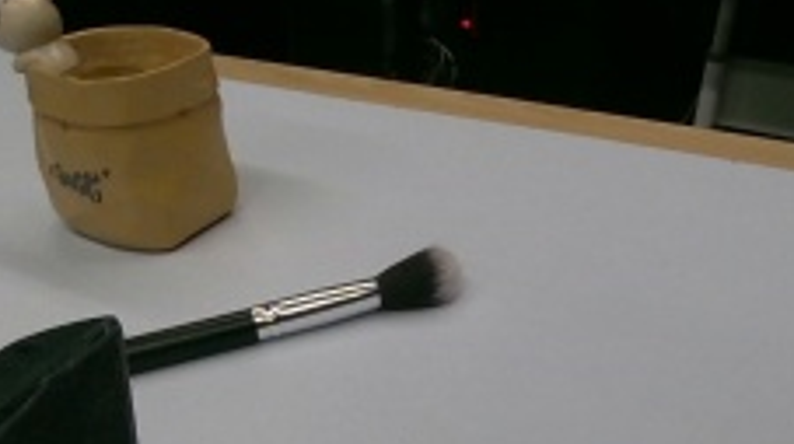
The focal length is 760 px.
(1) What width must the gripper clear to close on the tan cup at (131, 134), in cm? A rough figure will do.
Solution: Best guess: 8 centimeters.
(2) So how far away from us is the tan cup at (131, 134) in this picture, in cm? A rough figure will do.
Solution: The depth is 30 centimeters.
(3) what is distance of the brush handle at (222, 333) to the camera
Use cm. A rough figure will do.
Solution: About 26 centimeters.
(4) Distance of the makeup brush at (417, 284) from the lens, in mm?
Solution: Depth: 279 millimeters.
